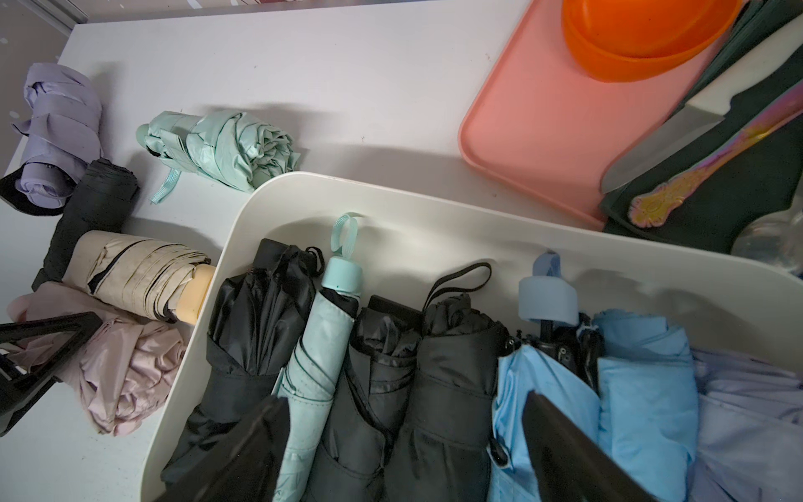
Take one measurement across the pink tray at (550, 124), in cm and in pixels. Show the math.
True size ≈ 14.9 cm
Edge pixels: (503, 51), (646, 134)
Apparent size = √((646 - 503)² + (134 - 51)²) = 165 px
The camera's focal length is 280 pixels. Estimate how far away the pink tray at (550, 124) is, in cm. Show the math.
Depth = focal length · true size / apparent size = 280 · 14.9 / 165 = 25.3 cm
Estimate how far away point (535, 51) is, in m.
0.279
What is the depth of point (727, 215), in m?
0.209
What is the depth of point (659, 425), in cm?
14.6
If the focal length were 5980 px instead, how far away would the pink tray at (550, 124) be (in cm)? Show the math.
Depth = focal length · true size / apparent size = 5980 · 14.9 / 165 = 540.0 cm
